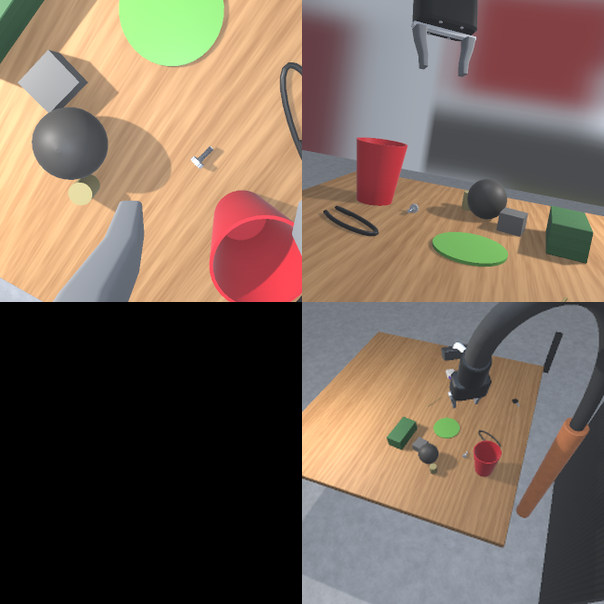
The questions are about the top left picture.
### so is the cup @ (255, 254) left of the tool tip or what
No.

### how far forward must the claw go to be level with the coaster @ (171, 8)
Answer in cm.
About 24.3 cm.

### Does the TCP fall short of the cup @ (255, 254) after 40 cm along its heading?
No.

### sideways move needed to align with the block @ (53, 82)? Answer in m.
Left 0.127 m.

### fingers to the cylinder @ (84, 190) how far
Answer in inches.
About 9.0 in.

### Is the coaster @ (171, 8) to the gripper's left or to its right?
Left.

